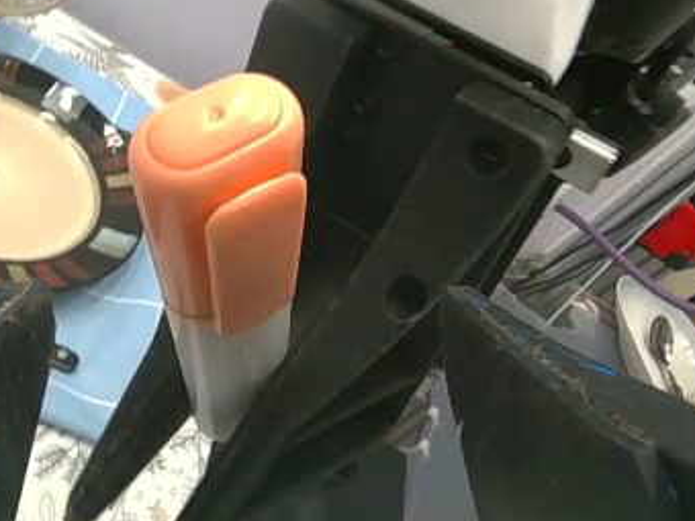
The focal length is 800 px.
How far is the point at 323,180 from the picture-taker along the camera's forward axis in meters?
0.20

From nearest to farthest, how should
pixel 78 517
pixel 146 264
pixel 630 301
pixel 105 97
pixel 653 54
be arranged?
1. pixel 78 517
2. pixel 653 54
3. pixel 146 264
4. pixel 105 97
5. pixel 630 301

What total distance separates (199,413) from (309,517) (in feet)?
1.26

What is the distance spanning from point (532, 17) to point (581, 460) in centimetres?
10.4

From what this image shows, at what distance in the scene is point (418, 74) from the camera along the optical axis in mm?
172

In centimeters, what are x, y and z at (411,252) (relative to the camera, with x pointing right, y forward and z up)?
(1.3, 16.6, 0.2)

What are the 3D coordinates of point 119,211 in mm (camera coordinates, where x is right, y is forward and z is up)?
(-164, 564, 35)

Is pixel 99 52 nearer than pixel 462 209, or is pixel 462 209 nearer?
pixel 462 209

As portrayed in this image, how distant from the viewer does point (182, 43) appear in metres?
0.77

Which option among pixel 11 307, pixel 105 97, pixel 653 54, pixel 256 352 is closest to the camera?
pixel 11 307

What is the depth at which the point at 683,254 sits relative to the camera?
1.14m

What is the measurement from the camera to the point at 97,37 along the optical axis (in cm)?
71.8

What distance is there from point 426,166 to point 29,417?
88 mm

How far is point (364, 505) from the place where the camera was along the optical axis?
0.57 meters

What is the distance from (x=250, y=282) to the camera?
0.12m

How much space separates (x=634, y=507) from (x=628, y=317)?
92.0 cm

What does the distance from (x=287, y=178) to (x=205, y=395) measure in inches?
2.91

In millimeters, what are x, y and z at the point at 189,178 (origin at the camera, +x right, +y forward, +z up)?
(-20, 100, 10)

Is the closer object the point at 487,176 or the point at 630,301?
the point at 487,176

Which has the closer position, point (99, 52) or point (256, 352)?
point (256, 352)

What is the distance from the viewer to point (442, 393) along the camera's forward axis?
2.315ft

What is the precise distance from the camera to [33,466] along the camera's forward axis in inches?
17.10

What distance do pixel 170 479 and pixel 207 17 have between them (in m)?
0.46
